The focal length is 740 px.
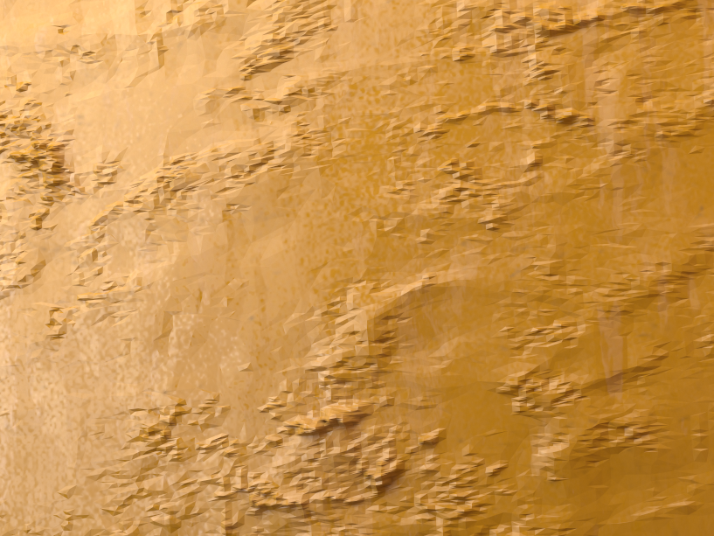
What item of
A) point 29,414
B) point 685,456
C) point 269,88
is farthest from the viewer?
point 29,414

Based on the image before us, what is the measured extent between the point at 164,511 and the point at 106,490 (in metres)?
0.09

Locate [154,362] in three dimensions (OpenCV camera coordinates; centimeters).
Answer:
(-27, 13, 110)

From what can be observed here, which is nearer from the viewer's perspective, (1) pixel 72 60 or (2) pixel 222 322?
(2) pixel 222 322

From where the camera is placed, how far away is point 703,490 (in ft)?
2.81

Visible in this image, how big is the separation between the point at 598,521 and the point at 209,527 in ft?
1.71

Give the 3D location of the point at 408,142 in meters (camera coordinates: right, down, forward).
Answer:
(0.07, -0.17, 1.01)

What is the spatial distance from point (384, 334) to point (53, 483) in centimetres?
51

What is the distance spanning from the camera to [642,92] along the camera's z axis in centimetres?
92

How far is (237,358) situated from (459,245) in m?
0.34

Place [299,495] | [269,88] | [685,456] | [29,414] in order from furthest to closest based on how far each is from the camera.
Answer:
[29,414], [269,88], [299,495], [685,456]

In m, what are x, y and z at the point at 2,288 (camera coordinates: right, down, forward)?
(-0.48, 0.03, 1.17)

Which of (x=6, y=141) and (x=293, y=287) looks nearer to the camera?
(x=293, y=287)

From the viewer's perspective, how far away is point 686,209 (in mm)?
890

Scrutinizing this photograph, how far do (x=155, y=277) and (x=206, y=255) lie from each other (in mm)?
78

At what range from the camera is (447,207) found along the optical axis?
99 centimetres

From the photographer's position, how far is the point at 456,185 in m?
0.98

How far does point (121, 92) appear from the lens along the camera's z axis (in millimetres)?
1146

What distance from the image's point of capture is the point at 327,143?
1.05 m

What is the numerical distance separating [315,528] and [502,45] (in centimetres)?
68

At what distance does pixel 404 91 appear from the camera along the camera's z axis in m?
1.02

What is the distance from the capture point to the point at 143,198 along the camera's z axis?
1.12 meters

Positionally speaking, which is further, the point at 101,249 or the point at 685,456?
the point at 101,249
